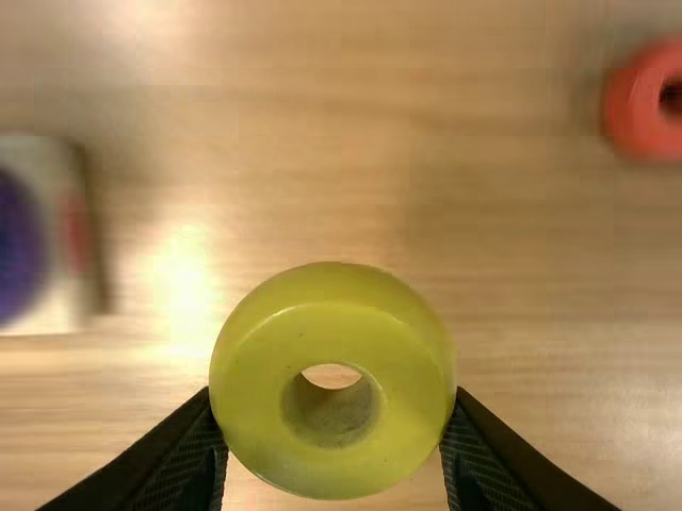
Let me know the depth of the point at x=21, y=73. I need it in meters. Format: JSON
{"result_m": 0.173}

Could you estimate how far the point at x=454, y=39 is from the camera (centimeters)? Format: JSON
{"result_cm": 16.3}

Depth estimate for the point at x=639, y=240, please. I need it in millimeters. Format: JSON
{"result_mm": 176}

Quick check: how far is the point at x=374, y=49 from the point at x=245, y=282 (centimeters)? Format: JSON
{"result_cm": 11.3}

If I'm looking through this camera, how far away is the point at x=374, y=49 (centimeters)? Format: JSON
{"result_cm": 16.5}

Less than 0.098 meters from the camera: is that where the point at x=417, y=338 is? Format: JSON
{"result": true}

